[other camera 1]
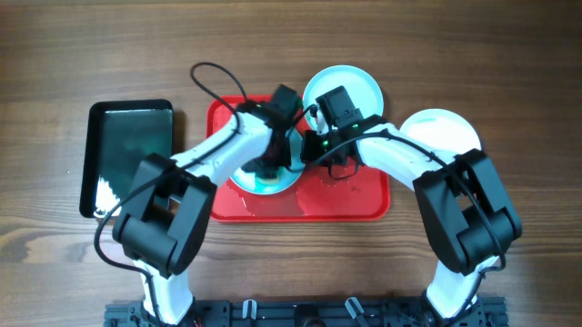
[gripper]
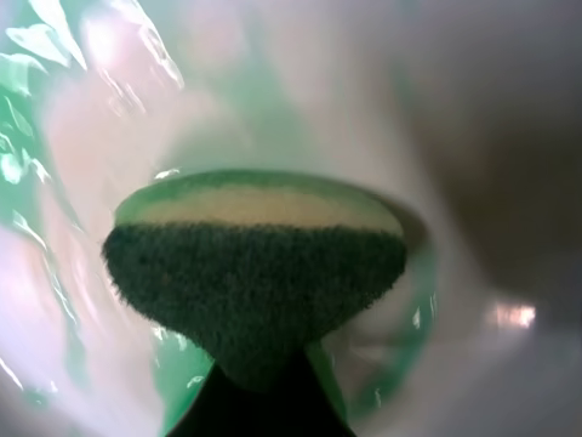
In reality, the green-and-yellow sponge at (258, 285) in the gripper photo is 1.9 inches wide.
